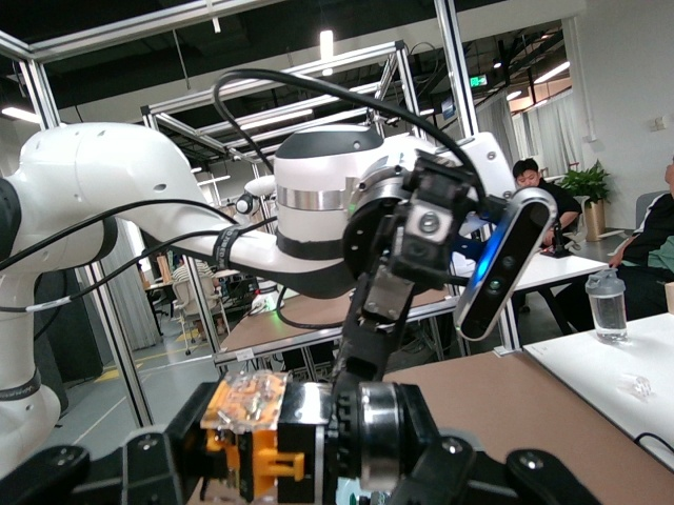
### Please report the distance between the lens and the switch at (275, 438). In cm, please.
12.5 centimetres

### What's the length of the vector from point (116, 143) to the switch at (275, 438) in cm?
40.0 centimetres

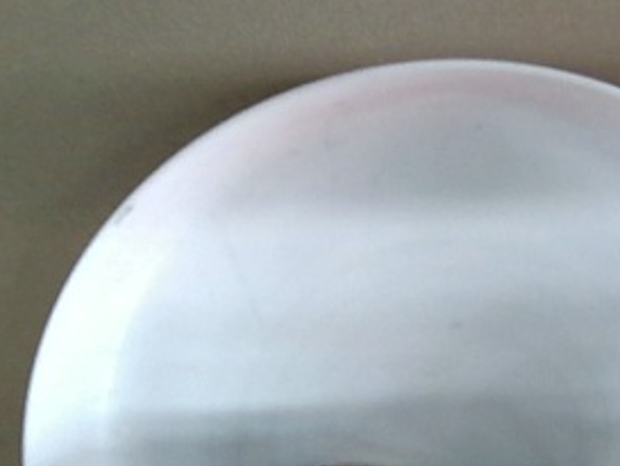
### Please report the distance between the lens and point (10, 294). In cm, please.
21.1 centimetres

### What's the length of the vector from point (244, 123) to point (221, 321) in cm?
5.2 centimetres

